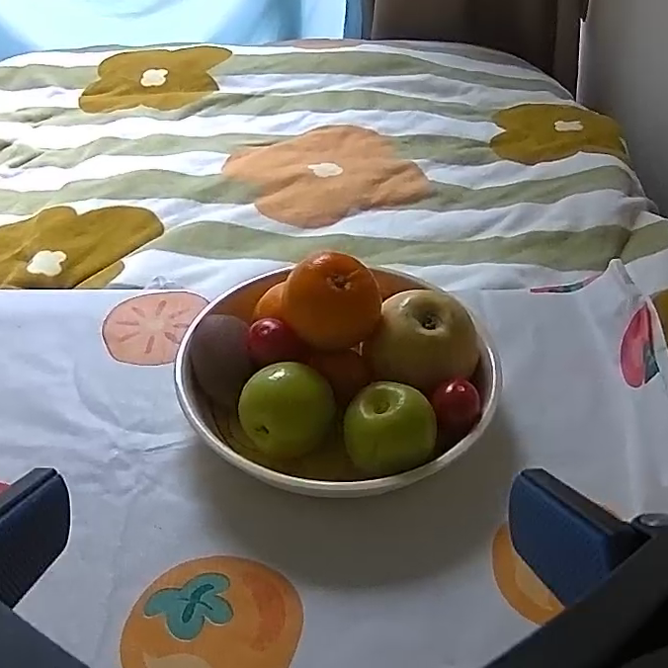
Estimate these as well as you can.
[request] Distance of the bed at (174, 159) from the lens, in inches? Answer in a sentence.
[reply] The bed sits 43.1 in from the camera.
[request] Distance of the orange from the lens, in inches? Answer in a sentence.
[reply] The orange sits 16.6 in from the camera.
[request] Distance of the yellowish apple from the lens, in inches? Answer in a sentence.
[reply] The yellowish apple sits 17.2 in from the camera.
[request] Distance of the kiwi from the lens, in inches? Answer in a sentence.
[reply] The kiwi sits 17.8 in from the camera.
